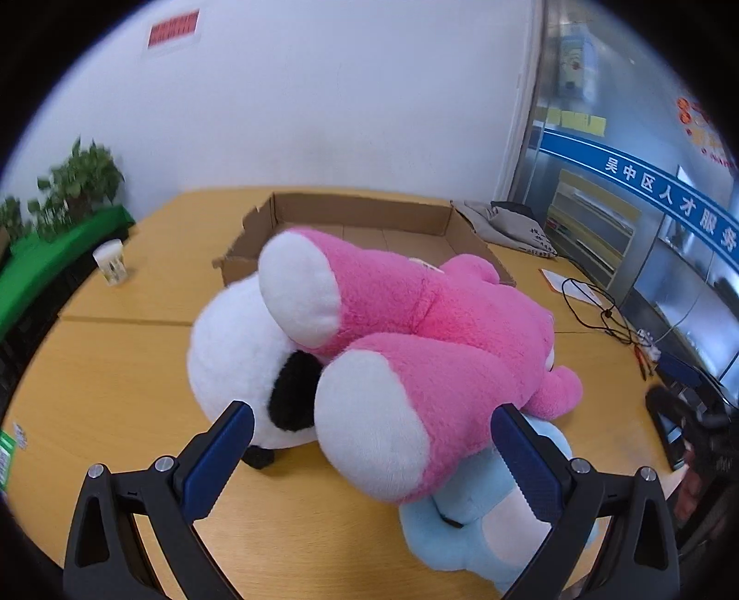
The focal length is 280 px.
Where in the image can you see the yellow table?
[115, 369]

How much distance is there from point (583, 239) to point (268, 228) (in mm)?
903

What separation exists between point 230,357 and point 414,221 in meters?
0.535

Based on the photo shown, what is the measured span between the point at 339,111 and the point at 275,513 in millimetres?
997

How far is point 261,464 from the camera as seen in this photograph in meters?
0.196

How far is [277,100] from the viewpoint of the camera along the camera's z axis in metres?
0.674

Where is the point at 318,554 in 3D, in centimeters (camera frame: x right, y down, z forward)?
(-4.1, 17.8, 15.7)

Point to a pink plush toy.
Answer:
[443,350]

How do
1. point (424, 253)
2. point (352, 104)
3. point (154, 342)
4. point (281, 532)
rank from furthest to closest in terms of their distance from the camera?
point (352, 104)
point (424, 253)
point (154, 342)
point (281, 532)

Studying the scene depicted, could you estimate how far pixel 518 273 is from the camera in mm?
583

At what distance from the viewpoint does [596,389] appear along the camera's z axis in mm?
336

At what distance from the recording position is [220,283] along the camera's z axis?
0.394 meters

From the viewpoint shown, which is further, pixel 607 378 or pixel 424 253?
pixel 424 253

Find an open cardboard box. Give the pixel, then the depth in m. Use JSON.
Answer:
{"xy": [364, 216], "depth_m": 0.569}

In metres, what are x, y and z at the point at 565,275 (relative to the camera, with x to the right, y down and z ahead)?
(0.532, -0.118, 0.645)

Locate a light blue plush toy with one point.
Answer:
(475, 507)

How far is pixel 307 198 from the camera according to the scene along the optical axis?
52.4 cm

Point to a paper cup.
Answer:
(110, 263)

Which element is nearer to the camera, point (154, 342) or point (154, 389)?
point (154, 389)

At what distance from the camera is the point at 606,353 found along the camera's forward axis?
412mm

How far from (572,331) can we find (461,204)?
620 mm

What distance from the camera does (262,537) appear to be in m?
0.158
